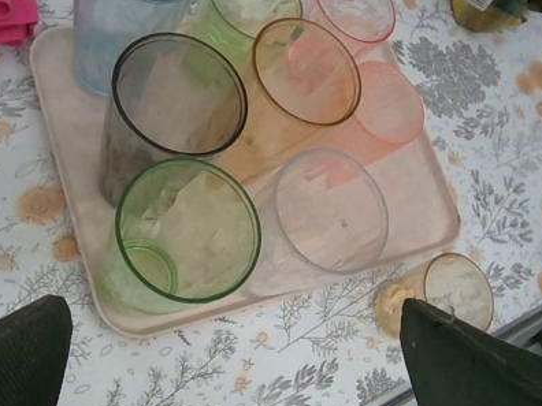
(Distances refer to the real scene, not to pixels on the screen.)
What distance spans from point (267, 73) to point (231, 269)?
13.6 centimetres

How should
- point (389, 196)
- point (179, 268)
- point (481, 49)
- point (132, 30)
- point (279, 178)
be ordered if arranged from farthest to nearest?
point (481, 49)
point (389, 196)
point (179, 268)
point (132, 30)
point (279, 178)

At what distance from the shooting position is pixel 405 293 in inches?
18.34

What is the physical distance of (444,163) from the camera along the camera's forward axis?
606 mm

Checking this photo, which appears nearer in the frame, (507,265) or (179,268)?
(179,268)

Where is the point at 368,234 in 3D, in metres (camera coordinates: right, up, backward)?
(0.063, -0.021, -0.352)

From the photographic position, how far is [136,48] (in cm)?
31.4

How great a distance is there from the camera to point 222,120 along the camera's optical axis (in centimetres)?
34.4

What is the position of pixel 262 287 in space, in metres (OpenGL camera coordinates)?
(-0.008, -0.071, -0.447)

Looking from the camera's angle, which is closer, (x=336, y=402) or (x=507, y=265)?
(x=336, y=402)

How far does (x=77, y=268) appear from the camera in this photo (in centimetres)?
39.4

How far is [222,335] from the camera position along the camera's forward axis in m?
0.426

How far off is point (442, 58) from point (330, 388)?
42.2cm

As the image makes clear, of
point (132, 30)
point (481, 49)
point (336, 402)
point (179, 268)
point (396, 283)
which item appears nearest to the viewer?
point (132, 30)

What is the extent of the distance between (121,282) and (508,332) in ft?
1.401

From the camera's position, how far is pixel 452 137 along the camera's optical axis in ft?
2.052

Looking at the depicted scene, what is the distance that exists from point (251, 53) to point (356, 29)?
7.31 inches

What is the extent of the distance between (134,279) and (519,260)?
1.566 ft

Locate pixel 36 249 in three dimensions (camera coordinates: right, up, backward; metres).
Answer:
(-0.175, -0.034, -0.386)

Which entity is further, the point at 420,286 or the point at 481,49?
the point at 481,49

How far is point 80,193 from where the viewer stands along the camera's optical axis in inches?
16.22

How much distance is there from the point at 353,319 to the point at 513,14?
1.429 feet

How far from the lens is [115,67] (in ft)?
1.006
